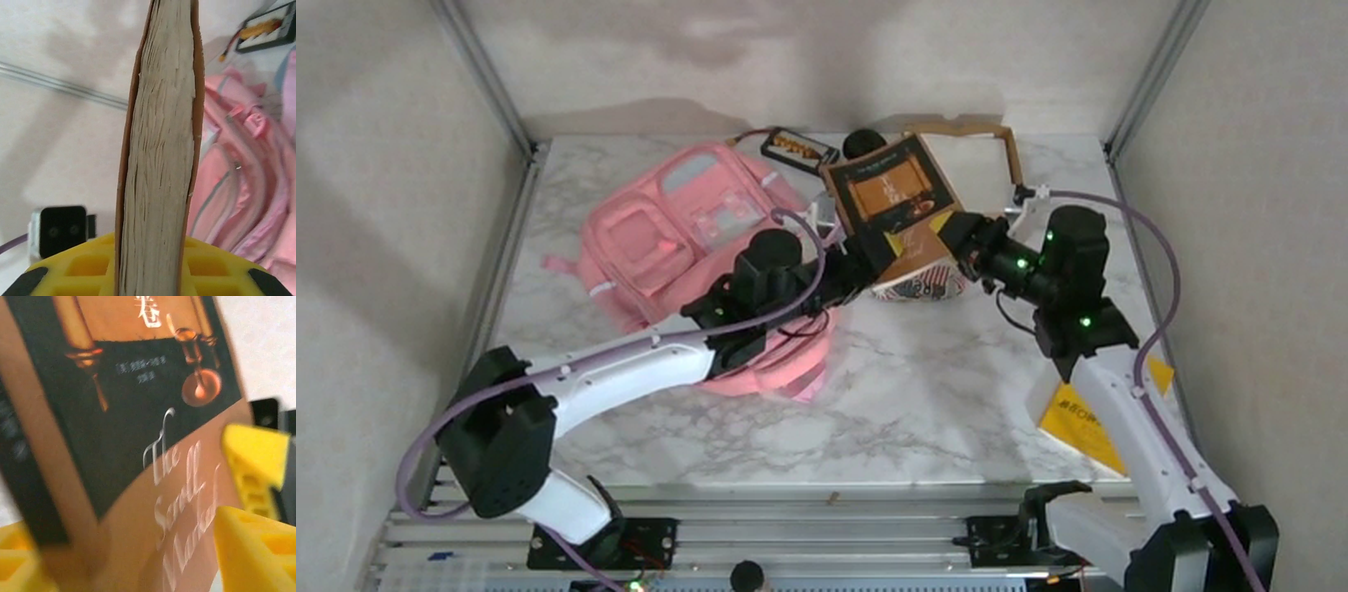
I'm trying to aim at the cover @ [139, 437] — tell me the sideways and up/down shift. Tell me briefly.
Needs 4 millimeters left and 37 millimeters up to point at the cover @ [139, 437].
